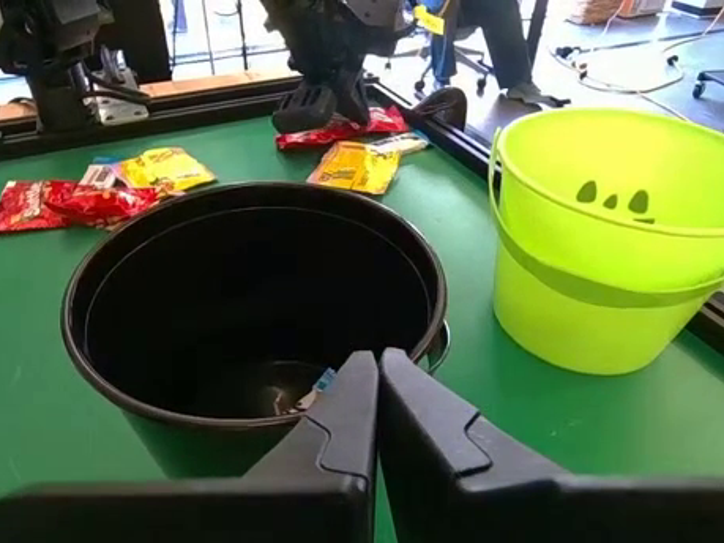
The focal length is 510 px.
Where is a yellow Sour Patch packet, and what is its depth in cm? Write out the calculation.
Position in the image: (357, 168)
Endpoints: (322, 160), (395, 173)
Size in the image = sqrt((395 - 322)^2 + (173 - 160)^2) = 74 px
Physical size: about 7.4 cm
Distance = focal length * physical size / size in the image = 510 * 7.4 / 74 = 51.0 cm
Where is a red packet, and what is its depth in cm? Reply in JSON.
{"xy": [380, 127], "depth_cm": 57.1}
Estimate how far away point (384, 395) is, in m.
0.085
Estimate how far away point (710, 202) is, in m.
0.306
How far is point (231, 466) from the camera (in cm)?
16.5
